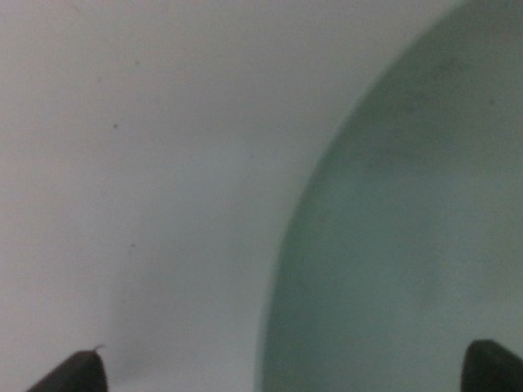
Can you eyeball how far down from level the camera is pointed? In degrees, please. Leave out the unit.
79
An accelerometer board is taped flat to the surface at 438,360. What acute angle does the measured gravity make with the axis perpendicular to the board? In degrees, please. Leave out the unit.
0
